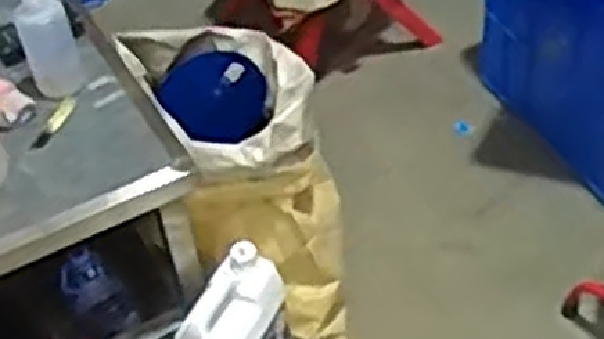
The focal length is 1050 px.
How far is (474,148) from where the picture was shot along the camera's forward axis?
207.1cm

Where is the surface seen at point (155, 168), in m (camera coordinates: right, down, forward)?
(-0.201, -0.002, 1.446)

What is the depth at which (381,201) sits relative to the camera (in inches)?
77.85

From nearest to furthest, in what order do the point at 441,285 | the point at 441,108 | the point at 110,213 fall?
the point at 110,213 < the point at 441,285 < the point at 441,108

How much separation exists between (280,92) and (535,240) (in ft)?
1.902

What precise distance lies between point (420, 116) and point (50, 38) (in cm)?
85.0

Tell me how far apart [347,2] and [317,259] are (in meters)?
0.686

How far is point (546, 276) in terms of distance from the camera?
178.5 centimetres

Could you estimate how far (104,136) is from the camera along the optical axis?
1521mm

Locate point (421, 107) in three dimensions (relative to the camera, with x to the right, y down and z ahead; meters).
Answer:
(0.245, -0.127, 2.149)

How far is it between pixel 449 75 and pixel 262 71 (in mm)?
697

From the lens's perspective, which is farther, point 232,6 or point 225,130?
point 232,6

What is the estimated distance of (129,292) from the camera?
165.9cm

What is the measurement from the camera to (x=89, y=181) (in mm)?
1468

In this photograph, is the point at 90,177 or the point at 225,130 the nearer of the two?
the point at 90,177

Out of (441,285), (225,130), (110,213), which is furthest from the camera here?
(441,285)

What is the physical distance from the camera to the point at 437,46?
2306 mm

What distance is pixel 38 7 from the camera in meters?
1.496

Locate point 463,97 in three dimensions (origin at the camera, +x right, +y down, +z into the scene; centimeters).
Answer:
(33.5, -14.9, 217.9)

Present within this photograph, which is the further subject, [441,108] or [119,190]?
[441,108]

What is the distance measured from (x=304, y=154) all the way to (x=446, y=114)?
67.6 centimetres

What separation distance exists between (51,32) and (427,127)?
33.37 inches

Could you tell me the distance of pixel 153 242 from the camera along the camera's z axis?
159.0cm
